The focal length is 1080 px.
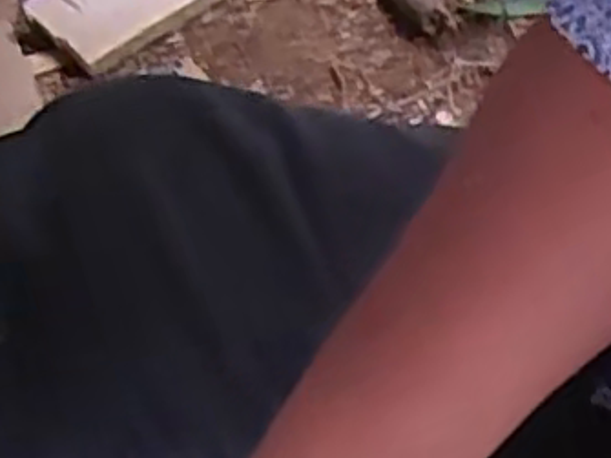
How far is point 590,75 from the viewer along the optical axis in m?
0.317

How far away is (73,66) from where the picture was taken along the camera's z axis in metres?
0.879

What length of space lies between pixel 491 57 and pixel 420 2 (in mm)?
84

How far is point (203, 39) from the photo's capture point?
891mm

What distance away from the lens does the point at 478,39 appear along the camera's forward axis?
0.850 m

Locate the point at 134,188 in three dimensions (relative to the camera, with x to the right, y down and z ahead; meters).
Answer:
(-0.073, -0.017, 0.467)

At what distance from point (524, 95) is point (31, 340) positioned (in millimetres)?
270

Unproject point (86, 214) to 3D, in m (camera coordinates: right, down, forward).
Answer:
(-0.096, -0.006, 0.480)

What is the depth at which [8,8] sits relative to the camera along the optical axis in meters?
0.918

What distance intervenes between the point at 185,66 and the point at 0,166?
383 mm

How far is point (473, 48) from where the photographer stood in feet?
2.771

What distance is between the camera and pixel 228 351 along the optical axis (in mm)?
441

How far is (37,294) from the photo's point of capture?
49.5 centimetres

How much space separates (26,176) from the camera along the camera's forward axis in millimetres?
501

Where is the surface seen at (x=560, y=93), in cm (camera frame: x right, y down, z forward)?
(7.7, -4.1, 32.0)

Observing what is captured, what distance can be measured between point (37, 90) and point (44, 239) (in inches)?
15.90
